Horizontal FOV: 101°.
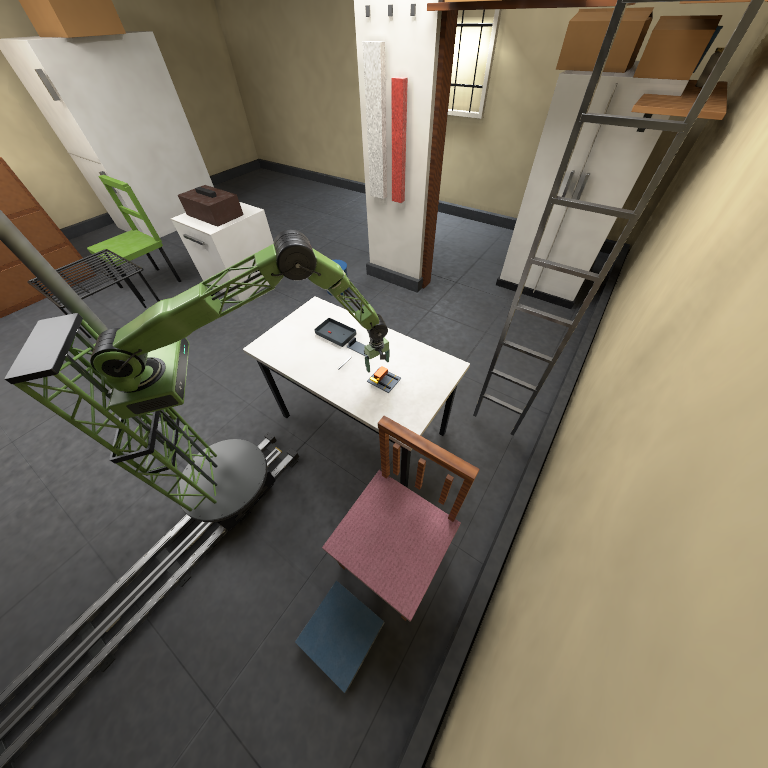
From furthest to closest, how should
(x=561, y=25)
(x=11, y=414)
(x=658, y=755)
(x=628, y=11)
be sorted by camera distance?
1. (x=561, y=25)
2. (x=11, y=414)
3. (x=628, y=11)
4. (x=658, y=755)

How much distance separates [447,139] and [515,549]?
4674mm

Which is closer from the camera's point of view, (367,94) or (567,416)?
(567,416)

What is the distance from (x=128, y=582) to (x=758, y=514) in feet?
8.035

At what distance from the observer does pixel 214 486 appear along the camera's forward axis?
1.764 meters

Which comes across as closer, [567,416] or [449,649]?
[449,649]

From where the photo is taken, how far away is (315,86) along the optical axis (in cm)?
457.1

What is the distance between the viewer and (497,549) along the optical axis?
5.455ft

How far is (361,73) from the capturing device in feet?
7.736

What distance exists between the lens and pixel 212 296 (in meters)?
1.061

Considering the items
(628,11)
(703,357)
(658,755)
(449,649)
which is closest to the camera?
(658,755)

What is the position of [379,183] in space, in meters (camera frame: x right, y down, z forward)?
(-0.040, -1.779, 2.788)

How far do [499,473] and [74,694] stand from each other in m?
2.406

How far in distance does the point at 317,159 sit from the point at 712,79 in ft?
19.069

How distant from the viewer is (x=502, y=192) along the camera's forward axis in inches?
160.42

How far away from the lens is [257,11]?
14.301ft

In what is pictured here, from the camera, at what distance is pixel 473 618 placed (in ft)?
4.854

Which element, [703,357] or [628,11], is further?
[628,11]

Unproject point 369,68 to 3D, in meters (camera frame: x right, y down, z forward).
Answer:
(-0.104, -2.263, 2.254)

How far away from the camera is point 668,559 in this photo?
526 millimetres

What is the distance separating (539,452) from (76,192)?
6439 mm

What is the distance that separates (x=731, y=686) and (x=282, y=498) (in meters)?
1.984

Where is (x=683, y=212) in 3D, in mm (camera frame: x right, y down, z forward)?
(1741, -997, 1826)
